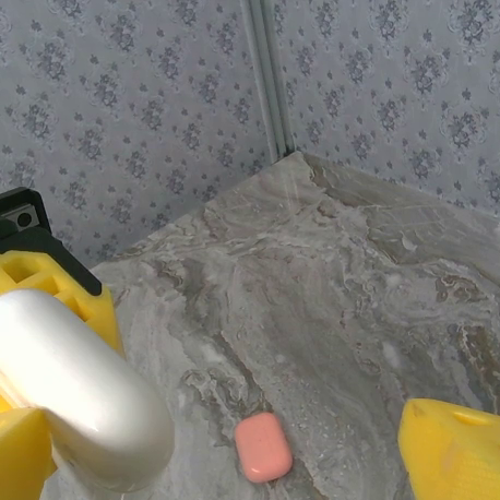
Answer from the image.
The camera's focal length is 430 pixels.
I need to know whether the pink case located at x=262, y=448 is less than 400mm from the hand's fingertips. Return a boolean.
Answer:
true
